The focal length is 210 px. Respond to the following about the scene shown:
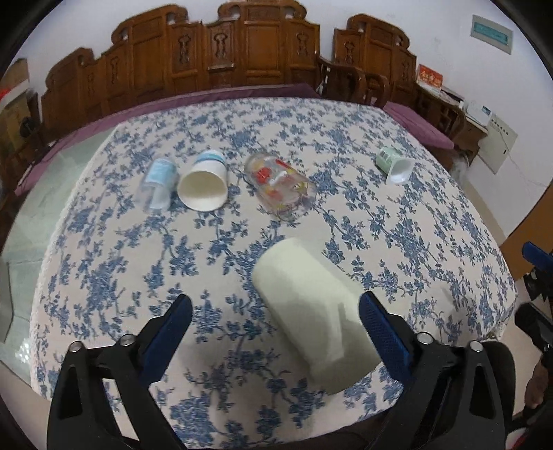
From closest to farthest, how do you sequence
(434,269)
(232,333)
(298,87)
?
(232,333)
(434,269)
(298,87)

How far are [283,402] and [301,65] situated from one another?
1.470 metres

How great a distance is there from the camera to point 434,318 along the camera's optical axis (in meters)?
0.215

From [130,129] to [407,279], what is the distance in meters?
0.769

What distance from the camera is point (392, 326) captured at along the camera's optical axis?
0.254ft

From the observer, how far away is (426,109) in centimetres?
103.3

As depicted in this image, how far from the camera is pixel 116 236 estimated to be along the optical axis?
10.29 inches

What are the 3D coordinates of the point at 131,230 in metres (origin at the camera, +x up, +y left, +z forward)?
(0.007, 0.222, 0.271)

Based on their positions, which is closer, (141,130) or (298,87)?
(141,130)

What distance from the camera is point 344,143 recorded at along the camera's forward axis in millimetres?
444

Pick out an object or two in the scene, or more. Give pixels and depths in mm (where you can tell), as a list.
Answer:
- patterned glass (280, 185)
- green cup (396, 166): 342 mm
- white paper cup (204, 185): 273 mm
- pale cream cup (311, 312): 156 mm
- table (449, 242): 293 mm
- clear blue cup (159, 182)

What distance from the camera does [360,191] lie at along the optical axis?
344 millimetres

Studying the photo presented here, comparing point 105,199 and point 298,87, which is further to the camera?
point 298,87

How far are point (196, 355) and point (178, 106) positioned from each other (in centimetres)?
110.9

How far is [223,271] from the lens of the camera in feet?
0.804

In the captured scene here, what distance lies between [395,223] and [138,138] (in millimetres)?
628

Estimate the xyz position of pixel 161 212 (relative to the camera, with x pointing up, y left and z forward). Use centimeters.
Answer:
(3.6, 17.9, 29.4)

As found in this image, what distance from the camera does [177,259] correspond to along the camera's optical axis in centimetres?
25.0
